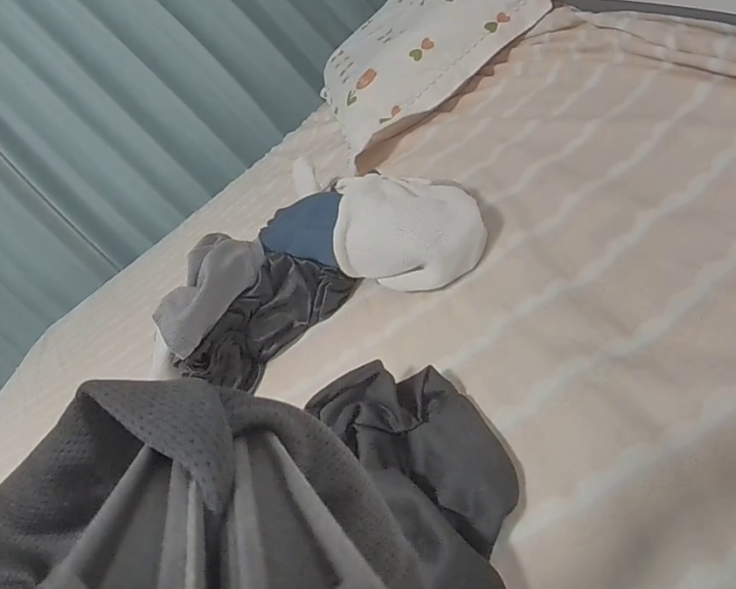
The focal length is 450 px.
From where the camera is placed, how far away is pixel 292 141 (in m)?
1.199

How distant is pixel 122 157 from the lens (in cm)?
158.6

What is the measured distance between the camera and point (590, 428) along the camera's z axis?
0.290 metres

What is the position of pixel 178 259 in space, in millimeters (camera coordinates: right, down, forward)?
(-500, -84, 1149)

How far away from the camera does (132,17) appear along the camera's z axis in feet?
4.182

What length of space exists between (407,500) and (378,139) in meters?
0.572

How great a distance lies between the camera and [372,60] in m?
0.781

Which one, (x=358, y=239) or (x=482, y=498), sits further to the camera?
(x=358, y=239)

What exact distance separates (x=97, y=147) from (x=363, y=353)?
1642mm

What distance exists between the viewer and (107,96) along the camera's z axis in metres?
1.427

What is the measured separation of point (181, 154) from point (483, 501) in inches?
66.56

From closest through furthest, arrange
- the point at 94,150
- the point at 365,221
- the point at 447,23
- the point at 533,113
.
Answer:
the point at 365,221, the point at 533,113, the point at 447,23, the point at 94,150

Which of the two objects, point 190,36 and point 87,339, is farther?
point 190,36

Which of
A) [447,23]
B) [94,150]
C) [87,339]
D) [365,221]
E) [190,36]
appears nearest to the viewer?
[365,221]

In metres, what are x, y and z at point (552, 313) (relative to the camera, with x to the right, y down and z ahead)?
(0.142, 0.018, 0.366)

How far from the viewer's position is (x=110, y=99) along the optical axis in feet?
4.709

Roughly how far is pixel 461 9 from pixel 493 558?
2.434 feet

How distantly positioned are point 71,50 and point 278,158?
3.329ft

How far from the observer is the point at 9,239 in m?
1.719

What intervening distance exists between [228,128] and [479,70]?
3.892ft

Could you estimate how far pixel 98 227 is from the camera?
5.764 ft

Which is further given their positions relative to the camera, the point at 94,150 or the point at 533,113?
the point at 94,150

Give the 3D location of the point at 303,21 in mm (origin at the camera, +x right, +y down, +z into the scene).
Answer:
(-176, -951, 1420)
